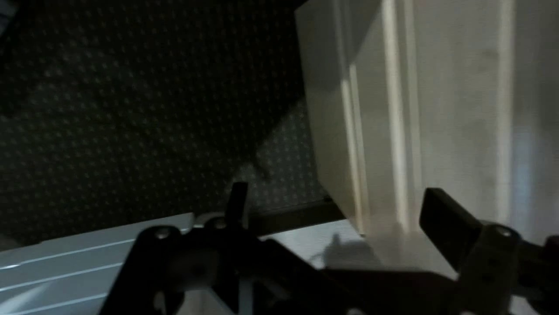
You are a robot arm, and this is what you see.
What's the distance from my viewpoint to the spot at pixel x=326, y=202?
Approximately 90.8cm.
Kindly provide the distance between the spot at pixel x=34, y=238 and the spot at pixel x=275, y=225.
Approximately 62.7cm.
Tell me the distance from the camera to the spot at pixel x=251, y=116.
Approximately 81.5cm.
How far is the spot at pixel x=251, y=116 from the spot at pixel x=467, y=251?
Approximately 71.9cm.
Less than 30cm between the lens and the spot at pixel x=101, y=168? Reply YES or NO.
NO.
